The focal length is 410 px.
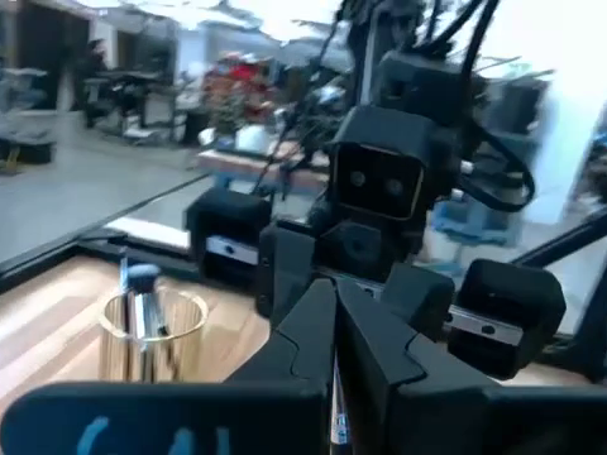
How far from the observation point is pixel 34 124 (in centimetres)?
419.0

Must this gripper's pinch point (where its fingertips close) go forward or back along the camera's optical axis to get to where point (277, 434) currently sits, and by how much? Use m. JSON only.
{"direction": "back", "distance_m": 0.074}

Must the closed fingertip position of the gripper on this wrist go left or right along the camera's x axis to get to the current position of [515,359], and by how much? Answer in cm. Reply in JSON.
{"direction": "right", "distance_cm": 9.7}

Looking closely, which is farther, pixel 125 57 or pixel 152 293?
pixel 125 57

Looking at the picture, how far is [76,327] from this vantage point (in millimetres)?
447

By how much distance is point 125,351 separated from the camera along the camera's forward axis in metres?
0.297

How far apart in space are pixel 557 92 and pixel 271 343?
4734mm

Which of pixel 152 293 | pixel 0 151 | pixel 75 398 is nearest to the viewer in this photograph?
pixel 75 398

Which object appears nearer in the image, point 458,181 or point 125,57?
point 458,181

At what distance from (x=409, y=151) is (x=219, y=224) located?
0.111 m

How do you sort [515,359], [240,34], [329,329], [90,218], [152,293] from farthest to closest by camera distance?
1. [240,34]
2. [90,218]
3. [152,293]
4. [515,359]
5. [329,329]

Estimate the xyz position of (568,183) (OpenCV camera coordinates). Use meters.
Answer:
(2.640, -0.435, 4.059)

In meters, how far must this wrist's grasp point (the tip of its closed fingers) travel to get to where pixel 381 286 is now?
0.111

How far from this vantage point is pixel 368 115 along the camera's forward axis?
0.666 ft

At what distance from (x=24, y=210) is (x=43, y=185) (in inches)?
26.75

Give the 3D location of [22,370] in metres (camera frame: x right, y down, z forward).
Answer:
(-0.260, 0.133, 0.373)

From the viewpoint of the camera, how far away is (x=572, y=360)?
539 millimetres

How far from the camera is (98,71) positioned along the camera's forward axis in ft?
15.244

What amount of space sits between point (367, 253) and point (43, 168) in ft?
14.527

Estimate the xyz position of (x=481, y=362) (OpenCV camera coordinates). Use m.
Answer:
(0.095, 0.072, 0.218)

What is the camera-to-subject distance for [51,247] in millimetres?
573

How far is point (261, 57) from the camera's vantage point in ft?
14.894

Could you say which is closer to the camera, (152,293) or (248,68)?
(152,293)

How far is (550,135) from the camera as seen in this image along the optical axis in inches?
157.01

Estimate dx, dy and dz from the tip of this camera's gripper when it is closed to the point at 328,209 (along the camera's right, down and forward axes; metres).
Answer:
(0.004, -0.030, 0.116)

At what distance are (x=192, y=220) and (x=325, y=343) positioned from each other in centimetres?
17.2

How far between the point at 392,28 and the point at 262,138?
1515 millimetres
